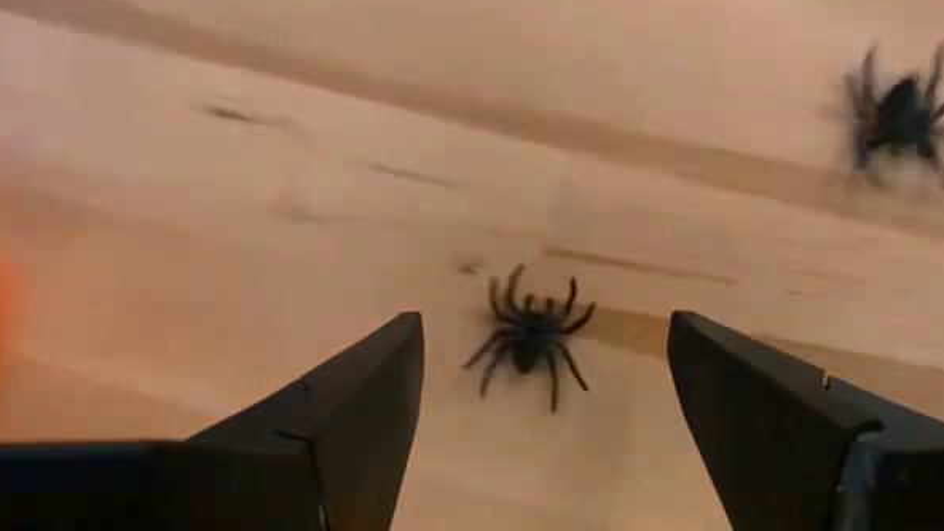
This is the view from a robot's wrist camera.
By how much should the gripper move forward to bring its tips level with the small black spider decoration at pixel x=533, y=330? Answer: About 1.7 cm, forward only.
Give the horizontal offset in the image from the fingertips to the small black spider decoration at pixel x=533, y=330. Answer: Looks like 0.4 cm to the left.
